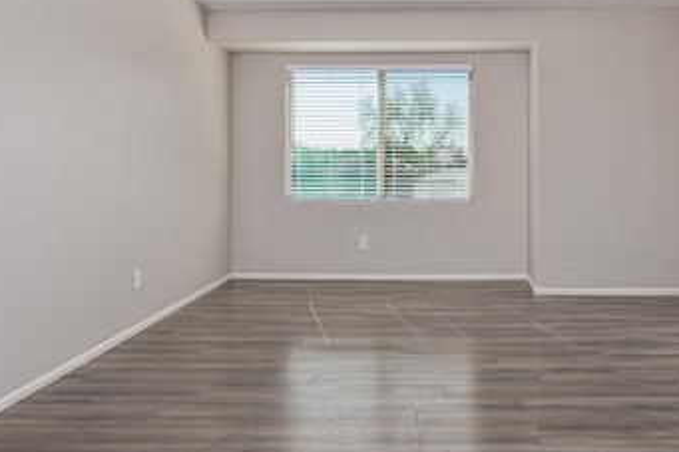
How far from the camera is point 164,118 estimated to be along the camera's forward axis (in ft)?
16.4

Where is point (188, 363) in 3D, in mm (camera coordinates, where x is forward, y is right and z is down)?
(4000, -836, 767)

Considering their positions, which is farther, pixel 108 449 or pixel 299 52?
pixel 299 52

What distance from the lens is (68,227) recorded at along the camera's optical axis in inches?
151

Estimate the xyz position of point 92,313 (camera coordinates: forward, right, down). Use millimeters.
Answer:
(4144, -1412, 490)

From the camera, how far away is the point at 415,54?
6.12 metres

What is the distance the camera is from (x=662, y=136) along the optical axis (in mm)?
5222

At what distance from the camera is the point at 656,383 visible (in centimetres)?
327

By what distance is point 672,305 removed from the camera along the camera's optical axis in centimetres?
497

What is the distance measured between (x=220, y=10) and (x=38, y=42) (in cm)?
249

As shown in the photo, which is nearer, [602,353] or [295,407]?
[295,407]

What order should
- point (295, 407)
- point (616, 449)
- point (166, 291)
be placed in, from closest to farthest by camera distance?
1. point (616, 449)
2. point (295, 407)
3. point (166, 291)

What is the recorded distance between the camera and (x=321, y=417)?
3.06 meters

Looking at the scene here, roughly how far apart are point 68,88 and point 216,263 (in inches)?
108

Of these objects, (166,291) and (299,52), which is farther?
(299,52)

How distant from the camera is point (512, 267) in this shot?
618cm

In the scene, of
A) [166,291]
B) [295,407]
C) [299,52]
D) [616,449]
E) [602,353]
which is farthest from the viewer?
[299,52]

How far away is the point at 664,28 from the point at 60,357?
16.5 feet

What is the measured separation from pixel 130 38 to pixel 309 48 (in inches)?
77.5

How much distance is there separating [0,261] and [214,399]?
1170 mm

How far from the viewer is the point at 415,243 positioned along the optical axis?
633cm

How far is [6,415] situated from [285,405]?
4.07 feet

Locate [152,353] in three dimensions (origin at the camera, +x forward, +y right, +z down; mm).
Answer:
(4241, -1096, 747)
